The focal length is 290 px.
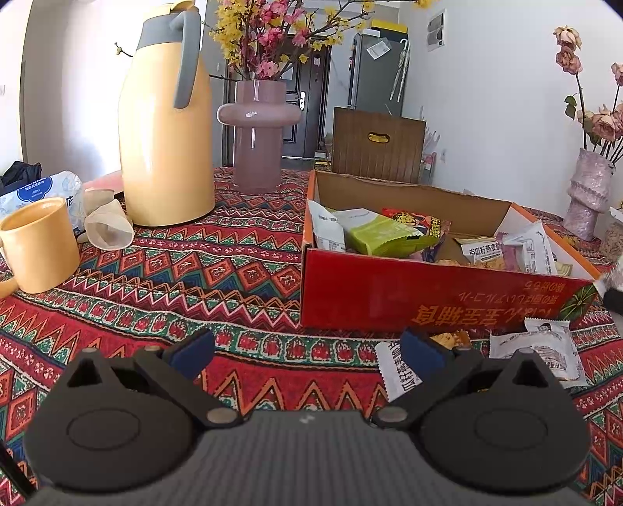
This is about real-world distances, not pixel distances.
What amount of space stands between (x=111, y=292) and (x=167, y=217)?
14.5 cm

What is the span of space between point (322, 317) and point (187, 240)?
20.3 centimetres

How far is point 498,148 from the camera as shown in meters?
1.119

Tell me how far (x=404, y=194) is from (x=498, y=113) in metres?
1.246

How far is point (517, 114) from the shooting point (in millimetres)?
933

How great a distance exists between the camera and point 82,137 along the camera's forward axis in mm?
2243

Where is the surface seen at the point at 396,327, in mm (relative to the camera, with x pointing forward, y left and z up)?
(212, -67, -52)

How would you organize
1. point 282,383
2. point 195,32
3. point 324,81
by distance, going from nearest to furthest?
point 282,383, point 195,32, point 324,81

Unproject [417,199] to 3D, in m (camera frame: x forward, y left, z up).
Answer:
(0.385, -0.154, 0.085)

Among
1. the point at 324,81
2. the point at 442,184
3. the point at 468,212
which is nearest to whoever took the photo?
the point at 468,212

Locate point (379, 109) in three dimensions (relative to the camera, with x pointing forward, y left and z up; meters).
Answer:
(2.674, -0.734, 1.549)

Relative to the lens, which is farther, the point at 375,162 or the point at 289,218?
the point at 375,162

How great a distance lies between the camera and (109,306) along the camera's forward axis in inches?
8.21

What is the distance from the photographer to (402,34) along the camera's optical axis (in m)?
2.257

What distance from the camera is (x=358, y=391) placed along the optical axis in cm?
17.0

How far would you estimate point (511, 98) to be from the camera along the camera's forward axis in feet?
3.137

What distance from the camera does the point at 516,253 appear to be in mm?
219

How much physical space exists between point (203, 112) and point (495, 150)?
1.395 meters

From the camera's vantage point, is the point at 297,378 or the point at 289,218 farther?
the point at 289,218

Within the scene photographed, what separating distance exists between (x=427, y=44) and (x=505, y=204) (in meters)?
2.390

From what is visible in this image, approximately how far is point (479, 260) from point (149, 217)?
1.340ft

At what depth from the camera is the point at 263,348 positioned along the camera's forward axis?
19.7 centimetres
